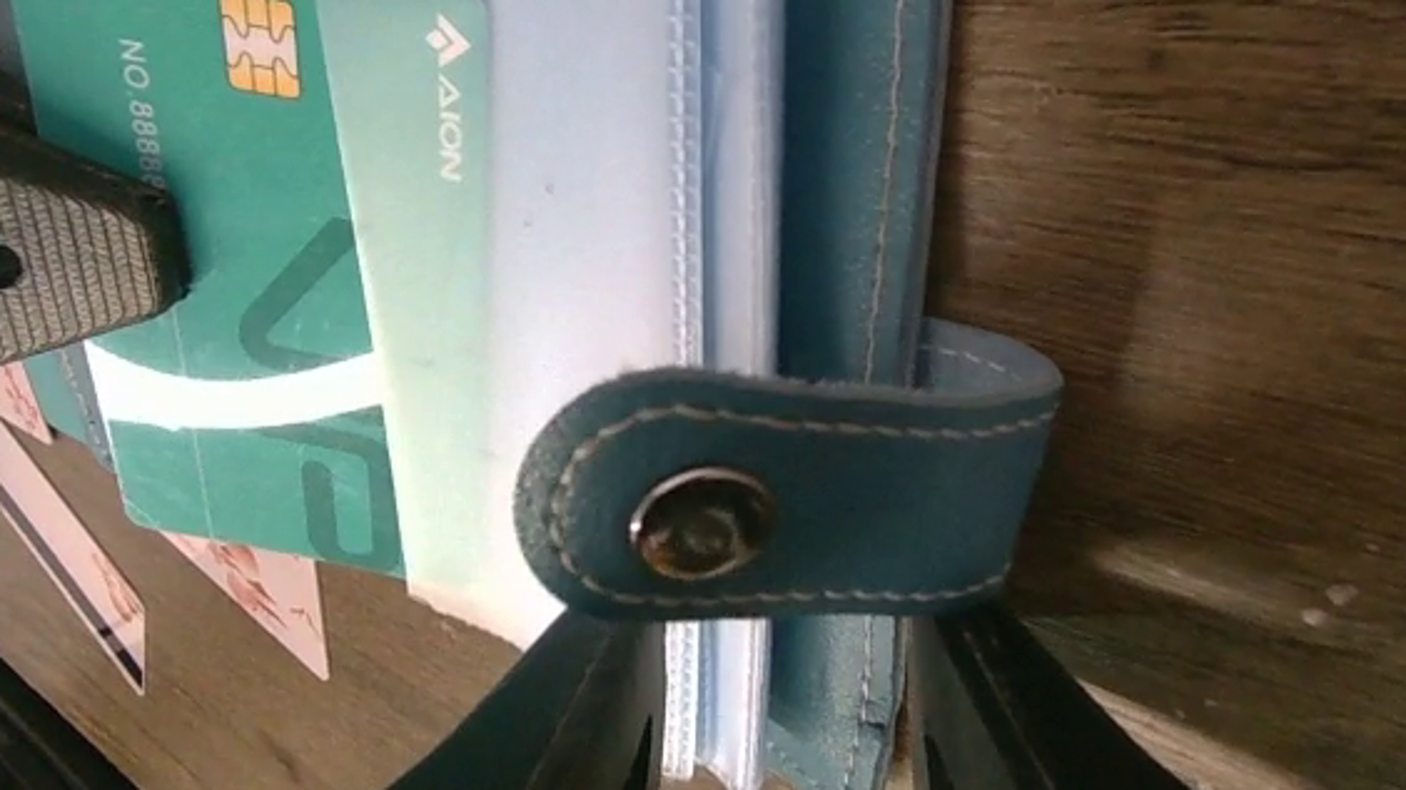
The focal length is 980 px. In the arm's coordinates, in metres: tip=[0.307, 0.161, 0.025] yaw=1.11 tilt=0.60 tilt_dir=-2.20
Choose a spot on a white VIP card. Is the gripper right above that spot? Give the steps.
White VIP card: at (90, 584)
Where the gripper would land: (814, 597)
Error right in the image ≈ -0.259 m
Error up in the image ≈ -0.120 m
Image right, in the arm's axes = (cos(yaw), sin(yaw)) = (cos(1.11), sin(1.11)) = (0.445, 0.896)
Image up, in the arm's axes = (-sin(yaw), cos(yaw)) = (-0.896, 0.445)
Move = error right × image right + error up × image up = -0.259 × (0.445, 0.896) + (-0.120) × (-0.896, 0.445) = (-0.008, -0.285) m
Goal = tip + move = (0.307, 0.161) + (-0.008, -0.285) = (0.299, -0.124) m
Length of the move = √((-0.008)² + (-0.285)²) = 0.285 m
Lined up (within 0.02 m)? 0.285 ≥ 0.02, so no
